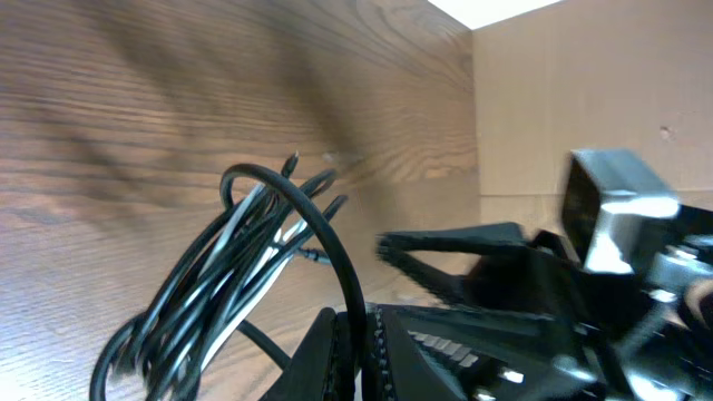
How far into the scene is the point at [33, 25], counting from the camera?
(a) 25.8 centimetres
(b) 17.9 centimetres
(a)
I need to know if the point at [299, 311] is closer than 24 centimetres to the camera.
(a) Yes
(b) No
(b)
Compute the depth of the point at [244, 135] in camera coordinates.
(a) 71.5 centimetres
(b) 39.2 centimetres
(b)
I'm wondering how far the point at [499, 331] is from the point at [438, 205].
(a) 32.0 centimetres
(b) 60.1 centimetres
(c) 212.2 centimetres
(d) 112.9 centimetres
(b)
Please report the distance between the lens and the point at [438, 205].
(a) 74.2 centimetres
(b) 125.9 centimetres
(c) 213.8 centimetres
(a)
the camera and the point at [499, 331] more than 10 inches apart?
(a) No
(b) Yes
(a)
